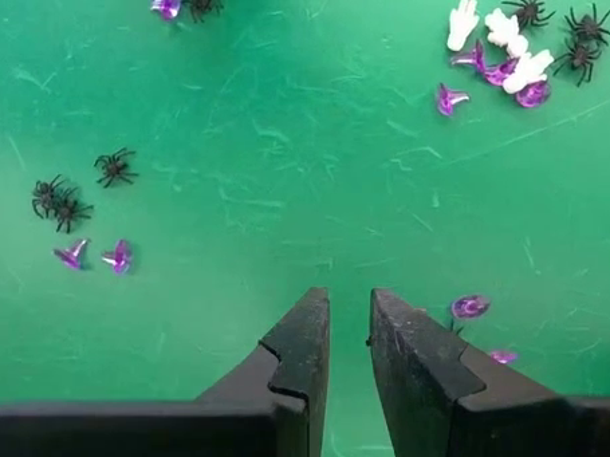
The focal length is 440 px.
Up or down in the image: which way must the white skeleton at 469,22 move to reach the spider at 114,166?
down
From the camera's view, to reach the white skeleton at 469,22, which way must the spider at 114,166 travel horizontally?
right
